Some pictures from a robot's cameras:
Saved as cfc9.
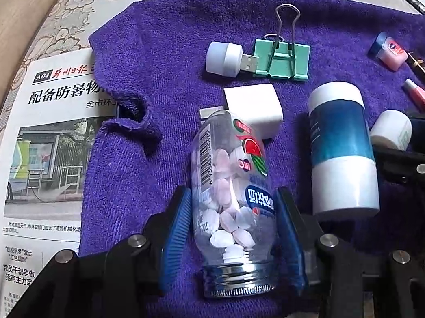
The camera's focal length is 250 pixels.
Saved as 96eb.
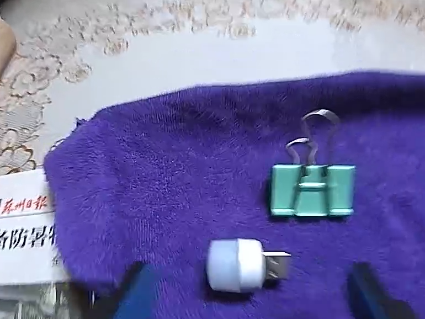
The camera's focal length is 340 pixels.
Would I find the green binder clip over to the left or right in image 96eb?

right

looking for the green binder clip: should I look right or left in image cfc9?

right

